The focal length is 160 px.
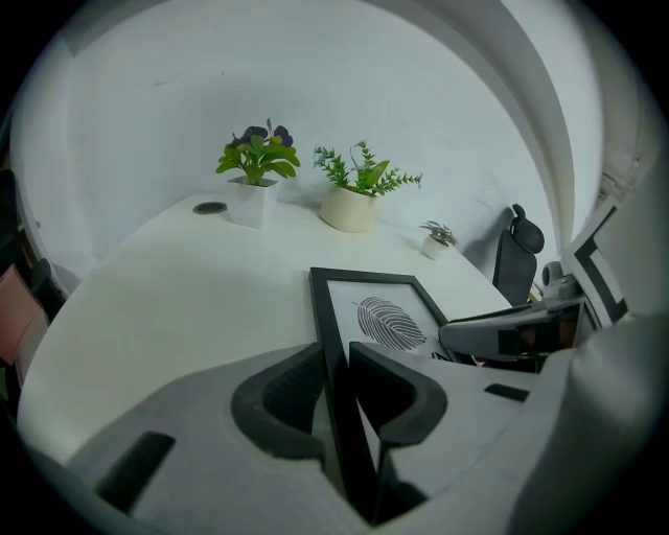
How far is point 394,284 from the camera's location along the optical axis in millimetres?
194

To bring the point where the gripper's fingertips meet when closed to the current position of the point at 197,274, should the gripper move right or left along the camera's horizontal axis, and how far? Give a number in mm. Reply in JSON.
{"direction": "left", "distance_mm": 152}

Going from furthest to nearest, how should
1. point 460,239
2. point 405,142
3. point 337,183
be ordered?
1. point 460,239
2. point 405,142
3. point 337,183

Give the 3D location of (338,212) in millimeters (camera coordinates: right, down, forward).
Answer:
(6, -105, 298)

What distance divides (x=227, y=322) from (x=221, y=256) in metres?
0.09

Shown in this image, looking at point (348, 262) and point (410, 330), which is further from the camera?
point (348, 262)

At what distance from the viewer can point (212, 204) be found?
0.26 metres

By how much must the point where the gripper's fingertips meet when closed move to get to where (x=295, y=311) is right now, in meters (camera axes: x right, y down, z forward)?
(-0.044, -0.011, 0.028)

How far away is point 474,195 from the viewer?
447 millimetres

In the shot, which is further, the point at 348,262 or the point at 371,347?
the point at 348,262

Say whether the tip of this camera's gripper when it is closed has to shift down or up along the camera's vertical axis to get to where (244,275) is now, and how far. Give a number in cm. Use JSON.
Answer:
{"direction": "up", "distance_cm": 4.4}

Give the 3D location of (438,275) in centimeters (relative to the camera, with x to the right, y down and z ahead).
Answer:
(20.6, 1.8, 28.1)

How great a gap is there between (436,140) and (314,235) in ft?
1.44

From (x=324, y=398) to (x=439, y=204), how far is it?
591 millimetres

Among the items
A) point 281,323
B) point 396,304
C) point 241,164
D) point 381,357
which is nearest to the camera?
point 381,357

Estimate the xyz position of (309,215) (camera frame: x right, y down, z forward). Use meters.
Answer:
(-0.054, -0.109, 0.329)

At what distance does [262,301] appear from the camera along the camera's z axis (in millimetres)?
137

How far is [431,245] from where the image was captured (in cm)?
31.8

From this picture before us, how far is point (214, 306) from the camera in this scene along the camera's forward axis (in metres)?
0.12

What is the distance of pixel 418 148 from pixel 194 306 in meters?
0.54

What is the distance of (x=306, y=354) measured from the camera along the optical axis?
8.7cm

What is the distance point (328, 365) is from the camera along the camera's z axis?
109 mm

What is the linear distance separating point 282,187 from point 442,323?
15.97 inches

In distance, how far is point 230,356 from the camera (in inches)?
3.59

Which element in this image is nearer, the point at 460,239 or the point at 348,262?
the point at 348,262

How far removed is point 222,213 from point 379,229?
1.157ft

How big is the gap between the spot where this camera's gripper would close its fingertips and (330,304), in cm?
3.7
